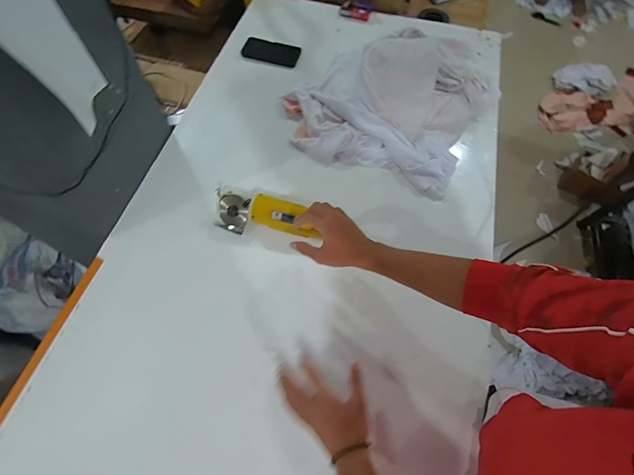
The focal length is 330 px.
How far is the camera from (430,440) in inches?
21.21

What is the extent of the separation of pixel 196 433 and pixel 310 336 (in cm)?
33.8

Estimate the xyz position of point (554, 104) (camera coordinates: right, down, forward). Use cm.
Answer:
(135.5, -75.7, 187.0)

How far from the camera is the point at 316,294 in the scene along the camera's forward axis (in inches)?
25.62

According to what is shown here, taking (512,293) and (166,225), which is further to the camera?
(166,225)

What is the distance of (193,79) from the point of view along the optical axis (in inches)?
40.67

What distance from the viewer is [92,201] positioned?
622mm

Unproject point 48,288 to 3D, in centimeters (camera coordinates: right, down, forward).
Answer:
(-93.7, 17.9, 114.5)

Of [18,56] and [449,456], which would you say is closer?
[18,56]

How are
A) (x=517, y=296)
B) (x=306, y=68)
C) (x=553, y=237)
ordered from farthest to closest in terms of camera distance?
(x=553, y=237) → (x=306, y=68) → (x=517, y=296)

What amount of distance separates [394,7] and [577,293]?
4.202 ft

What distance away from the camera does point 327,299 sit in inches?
25.34

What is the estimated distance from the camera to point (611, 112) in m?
1.840

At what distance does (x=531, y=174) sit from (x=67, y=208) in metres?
1.956

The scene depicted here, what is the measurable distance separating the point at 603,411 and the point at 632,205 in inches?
71.39

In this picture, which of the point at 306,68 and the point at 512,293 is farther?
the point at 306,68

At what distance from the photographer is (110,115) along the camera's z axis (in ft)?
2.046

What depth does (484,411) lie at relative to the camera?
541mm

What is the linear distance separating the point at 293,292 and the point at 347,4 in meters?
0.926

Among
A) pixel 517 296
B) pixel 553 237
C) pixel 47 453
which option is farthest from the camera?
pixel 553 237

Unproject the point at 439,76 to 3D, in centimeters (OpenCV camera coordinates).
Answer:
(30.8, -40.3, 82.1)

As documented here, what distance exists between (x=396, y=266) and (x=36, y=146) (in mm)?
584

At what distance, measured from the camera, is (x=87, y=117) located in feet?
1.720
